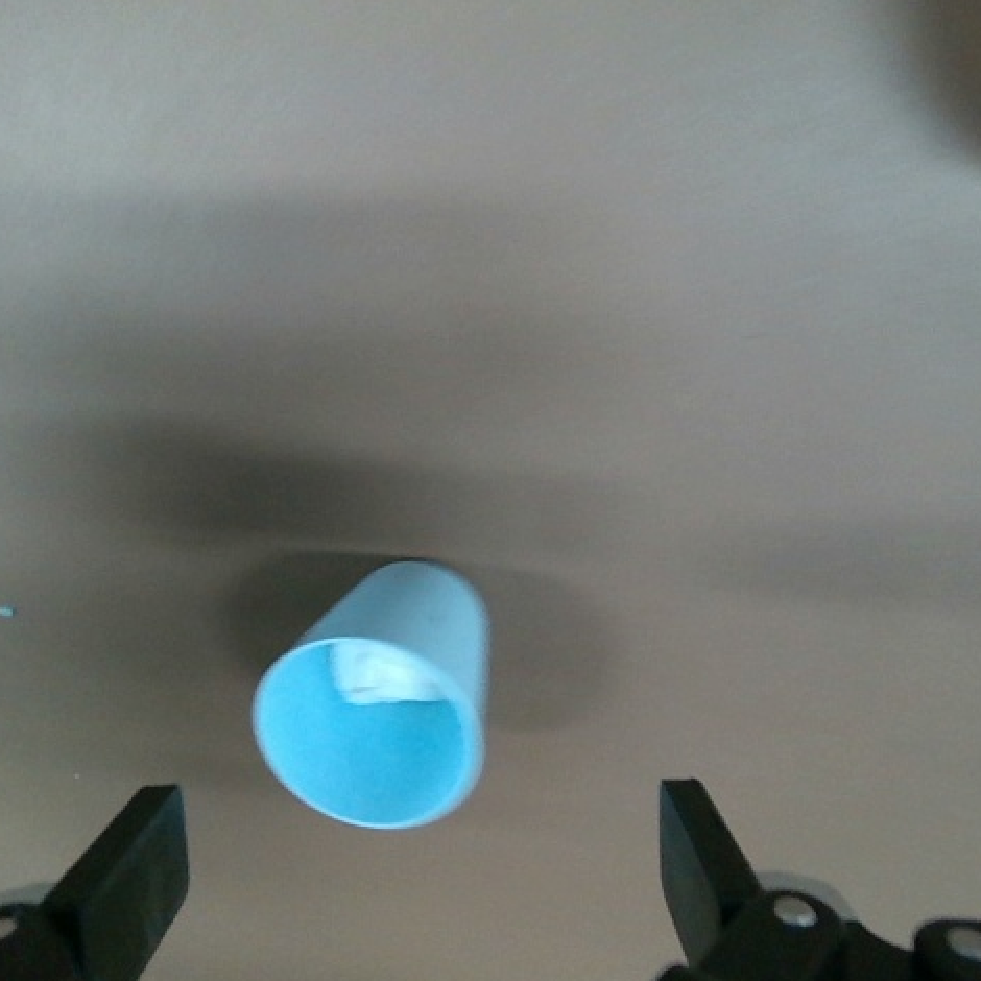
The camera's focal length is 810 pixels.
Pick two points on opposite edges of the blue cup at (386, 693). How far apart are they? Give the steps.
True size ~ 7.4 cm
Opposite edges: (315, 623), (475, 782)
Size in pixels = sqrt((475 - 315)**2 + (782 - 623)**2) = 226 px
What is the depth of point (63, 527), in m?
0.360
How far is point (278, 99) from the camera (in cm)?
28.1
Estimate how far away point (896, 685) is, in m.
0.323
